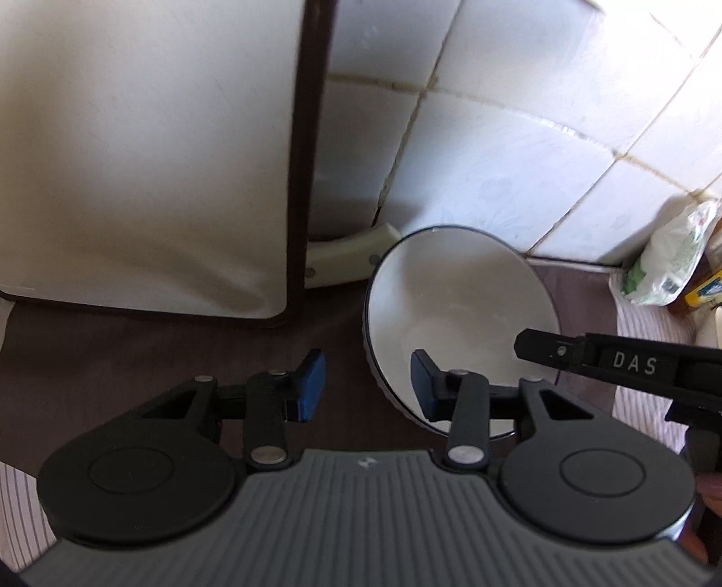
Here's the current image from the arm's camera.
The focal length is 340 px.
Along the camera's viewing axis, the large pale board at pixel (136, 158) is 12 centimeters out.
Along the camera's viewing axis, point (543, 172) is 21 centimeters out.
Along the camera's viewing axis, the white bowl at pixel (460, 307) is 19 centimeters out.
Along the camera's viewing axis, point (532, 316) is 18 centimeters out.
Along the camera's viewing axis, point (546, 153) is 19 centimeters out.
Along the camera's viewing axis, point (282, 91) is 10 centimeters out.
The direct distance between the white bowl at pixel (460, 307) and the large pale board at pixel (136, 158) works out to 18 centimeters.
